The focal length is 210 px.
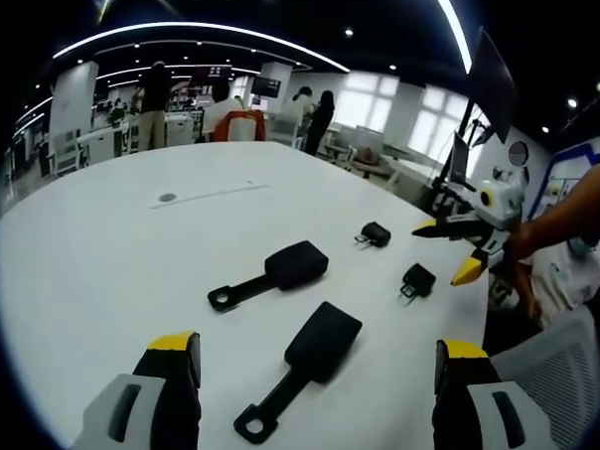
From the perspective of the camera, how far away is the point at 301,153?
1075 millimetres

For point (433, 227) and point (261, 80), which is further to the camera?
point (261, 80)

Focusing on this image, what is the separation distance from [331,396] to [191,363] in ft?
0.47

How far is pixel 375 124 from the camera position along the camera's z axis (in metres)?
4.51

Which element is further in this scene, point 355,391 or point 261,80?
point 261,80

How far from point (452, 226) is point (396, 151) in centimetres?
447.2

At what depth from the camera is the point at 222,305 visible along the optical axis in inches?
8.14

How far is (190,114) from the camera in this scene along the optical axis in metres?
2.54

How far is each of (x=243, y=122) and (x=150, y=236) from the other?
7.258 ft

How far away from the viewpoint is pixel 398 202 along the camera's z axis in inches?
27.64

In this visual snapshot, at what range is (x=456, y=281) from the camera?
0.702 feet

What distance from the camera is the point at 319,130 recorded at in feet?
12.67

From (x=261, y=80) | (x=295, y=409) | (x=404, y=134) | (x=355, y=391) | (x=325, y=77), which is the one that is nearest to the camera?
(x=295, y=409)

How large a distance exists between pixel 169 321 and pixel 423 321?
1.056 ft

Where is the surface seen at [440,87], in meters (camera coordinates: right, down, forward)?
(3.013, -3.172, 3.194)

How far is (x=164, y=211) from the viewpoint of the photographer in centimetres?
35.4

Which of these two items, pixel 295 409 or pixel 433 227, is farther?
pixel 433 227

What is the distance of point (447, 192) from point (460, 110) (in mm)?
4282

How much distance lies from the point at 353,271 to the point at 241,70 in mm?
7400

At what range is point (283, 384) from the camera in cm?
14.2

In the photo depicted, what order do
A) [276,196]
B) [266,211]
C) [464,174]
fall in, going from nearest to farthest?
[266,211], [276,196], [464,174]

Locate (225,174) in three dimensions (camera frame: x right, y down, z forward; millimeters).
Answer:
(-218, -151, 586)

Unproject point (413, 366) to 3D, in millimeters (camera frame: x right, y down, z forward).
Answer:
(128, 159, 176)
